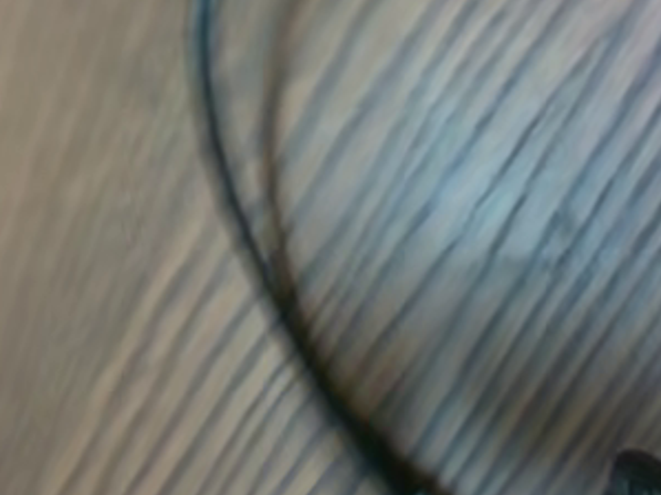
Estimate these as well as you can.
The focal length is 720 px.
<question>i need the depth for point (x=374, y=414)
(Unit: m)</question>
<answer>roughly 0.160 m</answer>
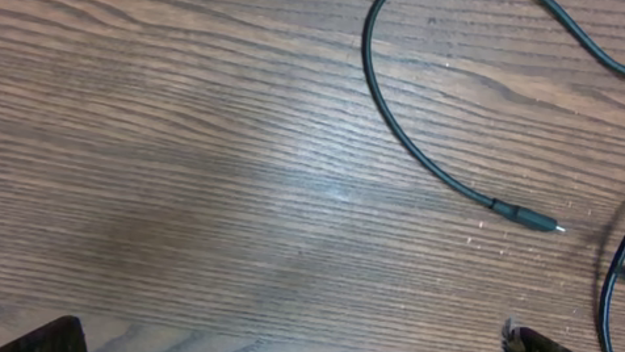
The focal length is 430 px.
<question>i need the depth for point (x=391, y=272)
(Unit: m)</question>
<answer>roughly 0.227 m</answer>
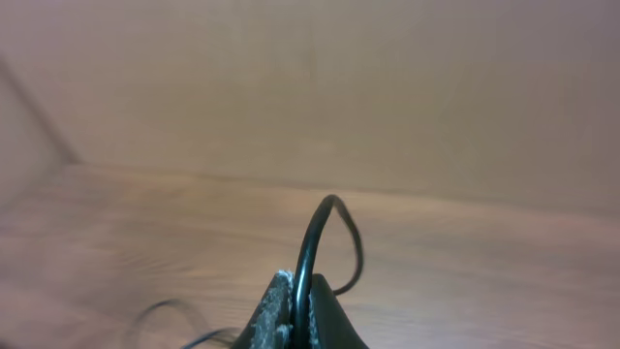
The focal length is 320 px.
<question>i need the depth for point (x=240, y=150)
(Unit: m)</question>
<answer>roughly 0.730 m</answer>
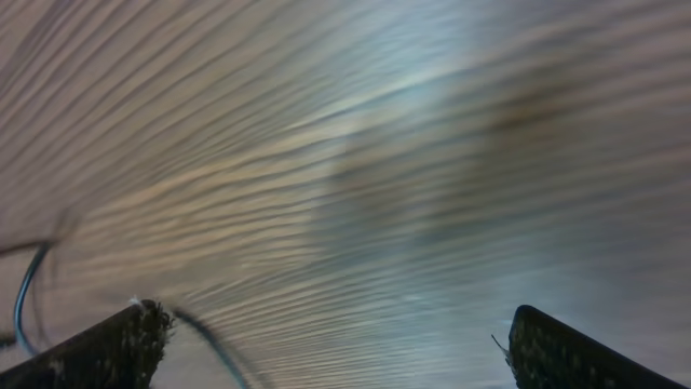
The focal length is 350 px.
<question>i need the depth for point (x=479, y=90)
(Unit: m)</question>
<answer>roughly 0.144 m</answer>
